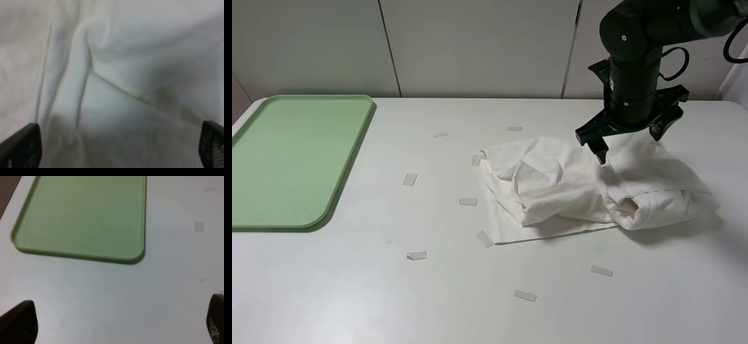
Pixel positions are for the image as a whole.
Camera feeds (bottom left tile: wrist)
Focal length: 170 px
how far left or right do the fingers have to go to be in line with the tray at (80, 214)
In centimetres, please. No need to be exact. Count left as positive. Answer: 8
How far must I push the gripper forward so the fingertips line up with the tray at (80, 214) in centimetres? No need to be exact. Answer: 35
